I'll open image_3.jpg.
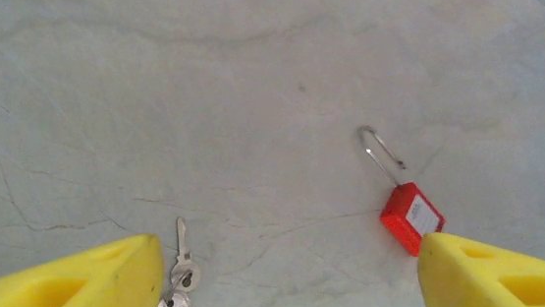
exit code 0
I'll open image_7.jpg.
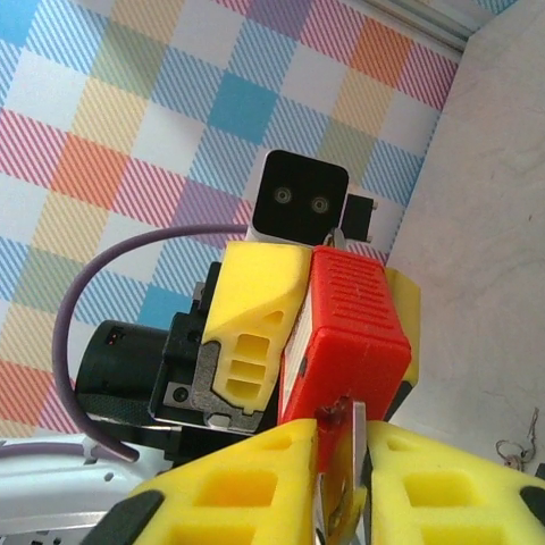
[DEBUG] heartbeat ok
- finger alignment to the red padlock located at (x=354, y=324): 0 cm to the right, 2 cm up
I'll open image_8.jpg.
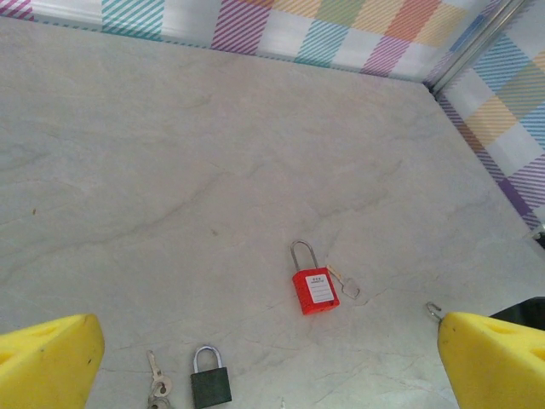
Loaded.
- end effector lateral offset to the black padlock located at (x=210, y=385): 5 cm to the left
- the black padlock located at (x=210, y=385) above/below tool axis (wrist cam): 19 cm down
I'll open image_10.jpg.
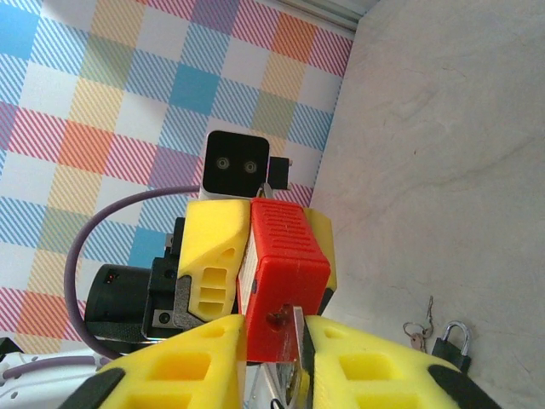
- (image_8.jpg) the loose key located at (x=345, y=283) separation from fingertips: 34 cm
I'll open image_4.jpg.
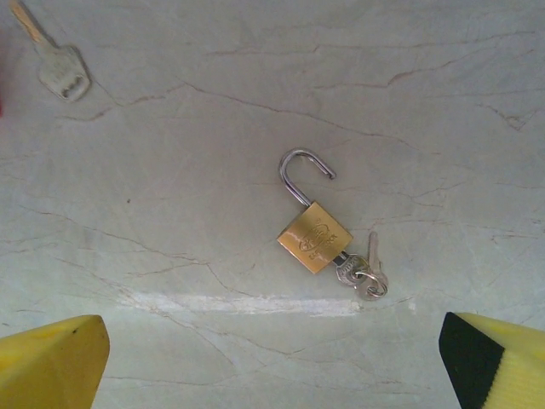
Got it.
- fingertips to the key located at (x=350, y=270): 8 cm
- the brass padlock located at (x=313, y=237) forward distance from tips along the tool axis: 6 cm
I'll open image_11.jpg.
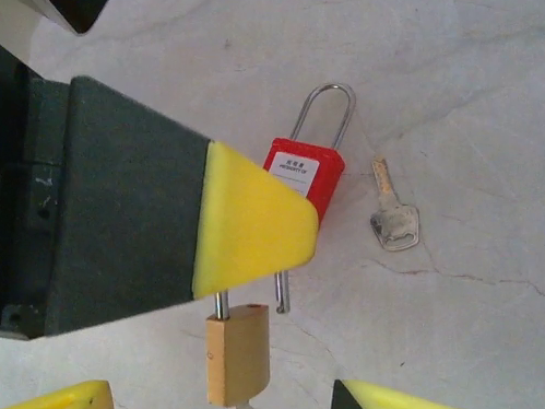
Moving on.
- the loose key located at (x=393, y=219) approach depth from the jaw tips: 13 cm
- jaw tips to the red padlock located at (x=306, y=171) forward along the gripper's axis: 15 cm
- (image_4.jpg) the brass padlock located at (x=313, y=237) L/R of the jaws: right
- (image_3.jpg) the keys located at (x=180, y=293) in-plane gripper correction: 6 cm to the left, 11 cm down
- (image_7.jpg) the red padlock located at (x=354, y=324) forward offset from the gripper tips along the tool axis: 1 cm
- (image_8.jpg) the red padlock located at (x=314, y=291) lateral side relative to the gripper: right
